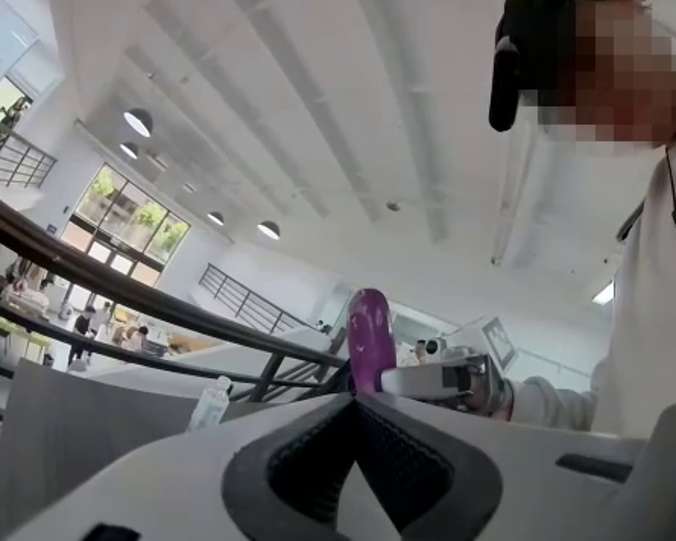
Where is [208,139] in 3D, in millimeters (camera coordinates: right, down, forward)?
(-2673, -2707, 4104)

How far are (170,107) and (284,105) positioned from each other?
2709 millimetres

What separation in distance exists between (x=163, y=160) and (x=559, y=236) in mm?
7926

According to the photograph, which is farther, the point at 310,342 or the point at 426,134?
the point at 310,342

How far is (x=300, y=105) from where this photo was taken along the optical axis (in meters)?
2.975

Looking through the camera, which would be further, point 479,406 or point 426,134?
point 426,134

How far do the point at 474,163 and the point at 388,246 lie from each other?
100.28 inches

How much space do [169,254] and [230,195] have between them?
2581 mm

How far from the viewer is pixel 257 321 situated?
5.555 m

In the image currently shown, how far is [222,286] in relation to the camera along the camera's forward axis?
21.412ft

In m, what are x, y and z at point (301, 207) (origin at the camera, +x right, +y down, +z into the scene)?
(-0.917, -1.578, 5.649)

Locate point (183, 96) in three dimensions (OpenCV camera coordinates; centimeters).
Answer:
(-296.9, -330.3, 336.1)

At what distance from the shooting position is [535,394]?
0.196 meters

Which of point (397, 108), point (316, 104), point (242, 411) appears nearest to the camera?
point (242, 411)

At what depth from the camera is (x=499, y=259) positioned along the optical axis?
10.426 feet

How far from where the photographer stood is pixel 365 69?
2115mm

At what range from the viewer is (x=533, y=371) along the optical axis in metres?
2.601

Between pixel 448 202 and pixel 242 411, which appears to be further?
pixel 448 202

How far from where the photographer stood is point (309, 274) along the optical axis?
5449mm

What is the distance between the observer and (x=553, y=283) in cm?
282.9

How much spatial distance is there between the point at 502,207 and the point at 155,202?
303.99 inches

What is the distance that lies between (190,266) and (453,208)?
23.717 feet

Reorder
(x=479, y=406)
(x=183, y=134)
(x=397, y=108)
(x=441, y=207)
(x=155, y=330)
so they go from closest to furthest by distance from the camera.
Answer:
(x=479, y=406) → (x=397, y=108) → (x=441, y=207) → (x=183, y=134) → (x=155, y=330)
